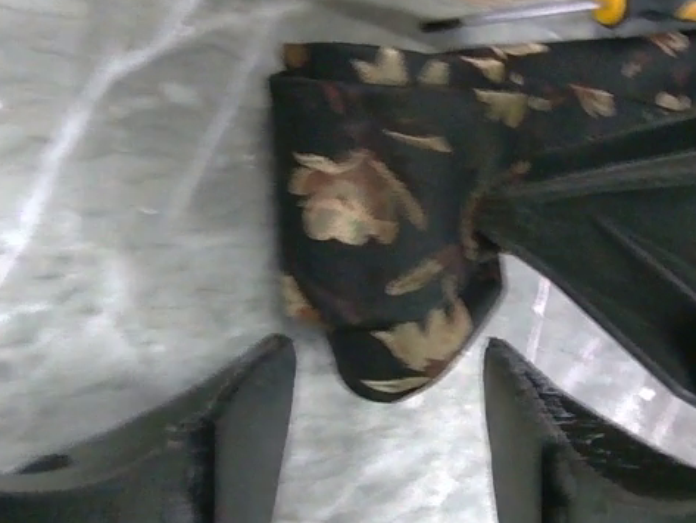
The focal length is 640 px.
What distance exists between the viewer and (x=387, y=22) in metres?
0.191

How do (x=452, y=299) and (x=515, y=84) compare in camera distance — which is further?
(x=515, y=84)

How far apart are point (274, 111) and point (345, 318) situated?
0.056 meters

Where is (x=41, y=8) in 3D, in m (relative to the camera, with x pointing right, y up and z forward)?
(-0.068, 0.057, 0.150)

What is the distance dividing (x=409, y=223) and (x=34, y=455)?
11.0 centimetres

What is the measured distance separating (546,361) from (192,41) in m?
0.175

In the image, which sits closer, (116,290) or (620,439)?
(620,439)

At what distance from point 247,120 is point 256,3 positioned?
0.030 meters

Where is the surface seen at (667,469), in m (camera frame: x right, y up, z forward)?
(0.038, -0.024, 0.070)

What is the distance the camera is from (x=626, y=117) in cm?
22.9

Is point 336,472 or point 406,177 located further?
point 336,472

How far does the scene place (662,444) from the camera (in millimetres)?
301

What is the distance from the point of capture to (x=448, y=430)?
230 mm

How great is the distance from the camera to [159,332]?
0.175 m

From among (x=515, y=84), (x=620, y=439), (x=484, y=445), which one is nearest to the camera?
(x=620, y=439)

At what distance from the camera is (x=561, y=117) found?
0.211 meters

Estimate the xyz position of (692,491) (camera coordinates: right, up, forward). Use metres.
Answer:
(0.035, -0.023, 0.061)

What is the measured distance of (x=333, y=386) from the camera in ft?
0.668

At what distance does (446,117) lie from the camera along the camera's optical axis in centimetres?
16.9

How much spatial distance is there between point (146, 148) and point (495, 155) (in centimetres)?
9.5

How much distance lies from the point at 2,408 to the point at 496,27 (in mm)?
182

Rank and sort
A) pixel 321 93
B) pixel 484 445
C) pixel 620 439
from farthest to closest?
1. pixel 484 445
2. pixel 321 93
3. pixel 620 439

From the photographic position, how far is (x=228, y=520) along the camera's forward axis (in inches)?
3.98
